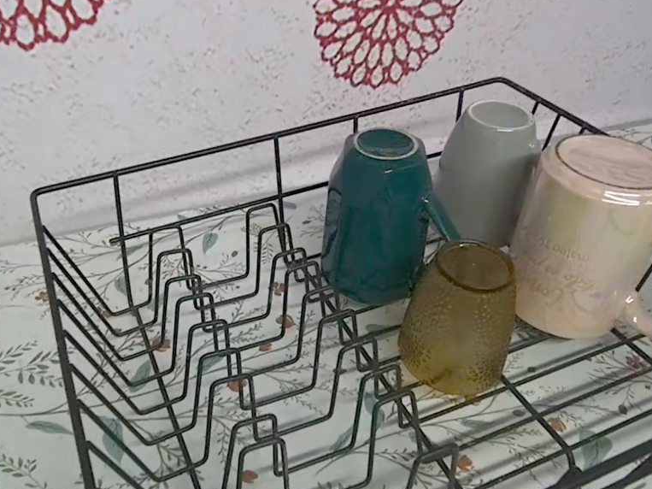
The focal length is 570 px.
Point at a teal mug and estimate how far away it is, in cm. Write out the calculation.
Position in the image: (376, 229)
Edge pixels: (385, 303), (397, 130)
Size in the image = √((397 − 385)² + (303 − 130)²) = 173 px
Actual size ≈ 12.4 cm
Distance = focal length × actual size ÷ size in the image = 570 × 12.4 ÷ 173 = 40.9 cm
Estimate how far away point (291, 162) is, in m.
0.63
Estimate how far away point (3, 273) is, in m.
0.53
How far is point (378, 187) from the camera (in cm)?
40.6
